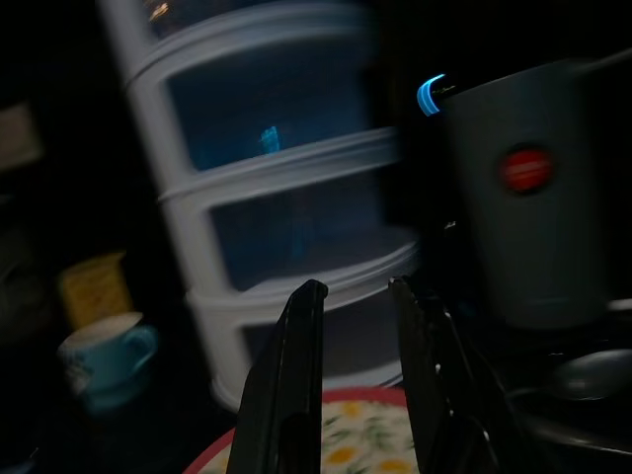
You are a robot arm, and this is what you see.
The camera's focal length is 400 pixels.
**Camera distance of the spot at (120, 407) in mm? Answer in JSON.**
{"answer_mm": 428}

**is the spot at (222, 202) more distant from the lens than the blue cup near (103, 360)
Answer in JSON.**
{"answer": false}

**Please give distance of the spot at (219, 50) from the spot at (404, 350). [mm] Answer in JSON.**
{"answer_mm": 272}

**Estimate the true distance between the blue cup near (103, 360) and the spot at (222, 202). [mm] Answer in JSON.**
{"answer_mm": 260}

